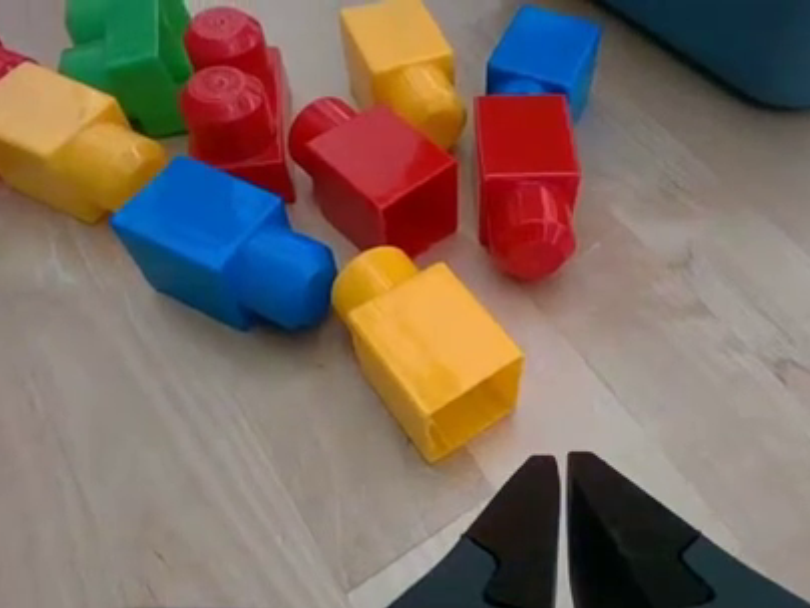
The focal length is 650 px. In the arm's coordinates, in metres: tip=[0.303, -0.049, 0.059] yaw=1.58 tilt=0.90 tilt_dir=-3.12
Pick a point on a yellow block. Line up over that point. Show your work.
Yellow block: pixel (45, 127)
Spot straight below the gripper: (543, 574)
Offset right in the image ≈ -0.152 m
Offset up in the image ≈ 0.125 m
Image right, in the arm's axes = (cos(yaw), sin(yaw)) = (cos(1.58), sin(1.58)) = (-0.009, 1.000)
Image up, in the arm's axes = (-sin(yaw), cos(yaw)) = (-1.000, -0.009)
Move = offset right · image right + offset up · image up = -0.152 · (-0.009, 1.000) + 0.125 · (-1.000, -0.009) = (-0.124, -0.153) m
New position = tip + move = (0.303, -0.049) + (-0.124, -0.153) = (0.179, -0.202) m
Length of the move = √((-0.124)² + (-0.153)²) = 0.197 m
Lined up already (within 0.02 m)? 0.197 ≥ 0.02, so no
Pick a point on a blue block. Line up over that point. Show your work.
Blue block: pixel (219, 251)
Spot straight below the gripper: (543, 574)
Offset right in the image ≈ -0.088 m
Offset up in the image ≈ 0.078 m
Image right, in the arm's axes = (cos(yaw), sin(yaw)) = (cos(1.58), sin(1.58)) = (-0.009, 1.000)
Image up, in the arm's axes = (-sin(yaw), cos(yaw)) = (-1.000, -0.009)
Move = offset right · image right + offset up · image up = -0.088 · (-0.009, 1.000) + 0.078 · (-1.000, -0.009) = (-0.077, -0.089) m
New position = tip + move = (0.303, -0.049) + (-0.077, -0.089) = (0.226, -0.138) m
Length of the move = √((-0.077)² + (-0.089)²) = 0.118 m
Lined up already (within 0.02 m)? 0.118 ≥ 0.02, so no
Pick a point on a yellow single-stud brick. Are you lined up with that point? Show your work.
Yellow single-stud brick: pixel (397, 49)
Spot straight below the gripper: (543, 574)
Offset right in the image ≈ -0.046 m
Offset up in the image ≈ 0.170 m
Image right, in the arm's axes = (cos(yaw), sin(yaw)) = (cos(1.58), sin(1.58)) = (-0.009, 1.000)
Image up, in the arm's axes = (-sin(yaw), cos(yaw)) = (-1.000, -0.009)
Move = offset right · image right + offset up · image up = -0.046 · (-0.009, 1.000) + 0.170 · (-1.000, -0.009) = (-0.170, -0.048) m
New position = tip + move = (0.303, -0.049) + (-0.170, -0.048) = (0.133, -0.097) m
Length of the move = √((-0.170)² + (-0.048)²) = 0.177 m
Lined up (within 0.02 m)? 0.177 ≥ 0.02, so no
